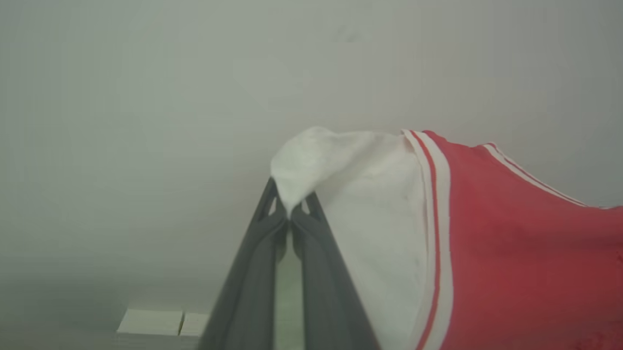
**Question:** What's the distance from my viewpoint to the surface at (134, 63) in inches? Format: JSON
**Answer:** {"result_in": 9.9}

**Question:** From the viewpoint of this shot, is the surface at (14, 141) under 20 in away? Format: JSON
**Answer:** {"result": true}

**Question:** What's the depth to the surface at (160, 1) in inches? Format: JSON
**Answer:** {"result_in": 8.9}

